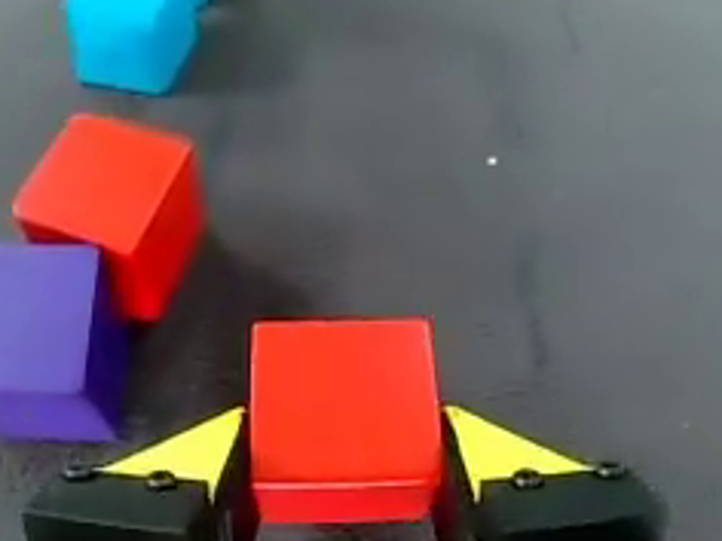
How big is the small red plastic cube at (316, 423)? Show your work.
Actual size ~ 3.0 cm
Endpoints: (249, 423), (439, 423)
Size in the image = 439 - 249 = 190 px
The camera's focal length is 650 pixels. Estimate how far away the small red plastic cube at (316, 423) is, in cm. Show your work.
Distance from the camera = focal length * actual size / size in the image = 650 * 3.0 / 190 = 10.3 cm
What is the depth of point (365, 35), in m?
0.214
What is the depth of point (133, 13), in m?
0.164
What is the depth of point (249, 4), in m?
0.218
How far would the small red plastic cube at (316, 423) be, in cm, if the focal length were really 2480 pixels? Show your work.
Distance from the camera = focal length * actual size / size in the image = 2480 * 3.0 / 190 = 39.2 cm
